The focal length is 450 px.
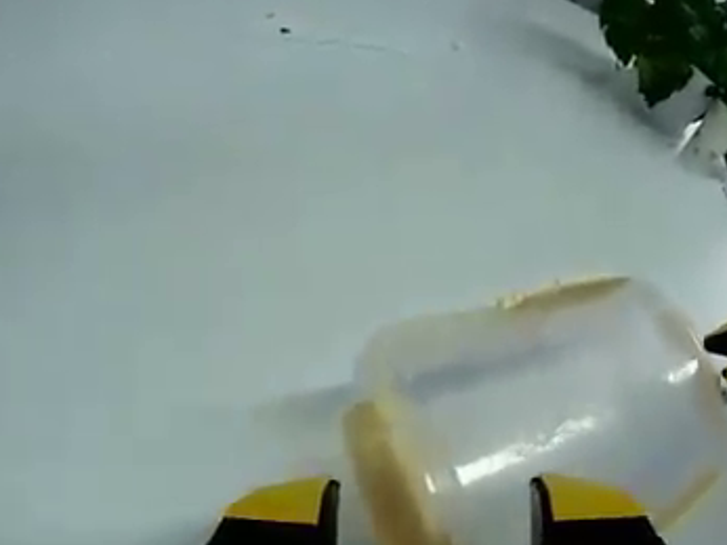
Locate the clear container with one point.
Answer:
(532, 436)

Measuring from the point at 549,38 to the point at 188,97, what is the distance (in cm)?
61.7

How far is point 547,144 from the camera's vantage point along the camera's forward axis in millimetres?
393

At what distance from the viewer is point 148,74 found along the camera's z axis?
294mm

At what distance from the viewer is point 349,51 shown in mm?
389

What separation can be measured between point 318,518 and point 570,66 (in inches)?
27.34

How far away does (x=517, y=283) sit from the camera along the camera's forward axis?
27.0 centimetres

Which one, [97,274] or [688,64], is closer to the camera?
[97,274]

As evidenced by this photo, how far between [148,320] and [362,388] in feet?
0.349

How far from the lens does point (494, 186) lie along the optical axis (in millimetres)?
324

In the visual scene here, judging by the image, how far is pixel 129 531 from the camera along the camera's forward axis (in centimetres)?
13.7

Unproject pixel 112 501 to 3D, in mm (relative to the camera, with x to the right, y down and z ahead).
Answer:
(-107, 89, 142)

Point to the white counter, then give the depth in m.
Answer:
(112, 184), 0.229 m

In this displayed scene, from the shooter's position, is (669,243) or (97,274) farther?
(669,243)

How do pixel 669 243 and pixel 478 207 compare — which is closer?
pixel 478 207

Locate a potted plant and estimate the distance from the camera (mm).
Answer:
(692, 36), 432 mm

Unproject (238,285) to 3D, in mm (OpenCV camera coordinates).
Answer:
(-63, 6, 217)

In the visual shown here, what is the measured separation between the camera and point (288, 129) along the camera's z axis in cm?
29.6

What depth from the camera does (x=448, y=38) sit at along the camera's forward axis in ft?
1.576

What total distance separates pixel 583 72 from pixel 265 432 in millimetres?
672
